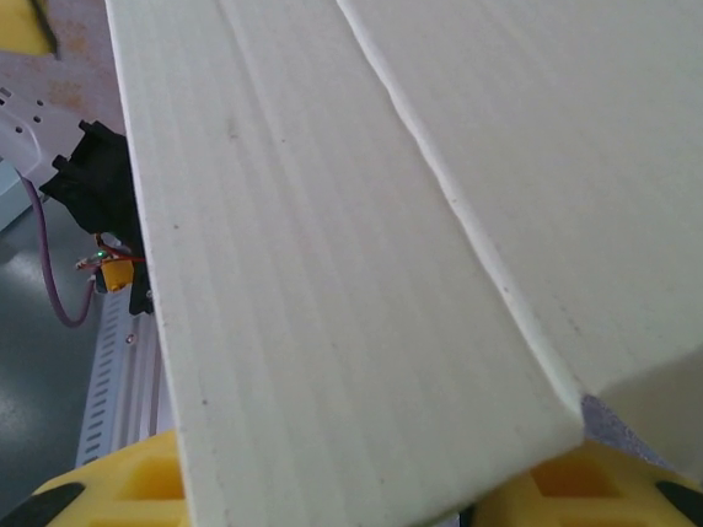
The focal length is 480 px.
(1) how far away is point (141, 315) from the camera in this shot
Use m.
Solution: Estimated at 0.522 metres.
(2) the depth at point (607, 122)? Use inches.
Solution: Its depth is about 2.3 inches.
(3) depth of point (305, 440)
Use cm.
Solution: Roughly 4.7 centimetres from the viewpoint.
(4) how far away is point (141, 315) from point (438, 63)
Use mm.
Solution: Close to 520 millimetres.
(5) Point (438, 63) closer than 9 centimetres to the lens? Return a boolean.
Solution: True
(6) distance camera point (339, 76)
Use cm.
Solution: Estimated at 6.8 centimetres.
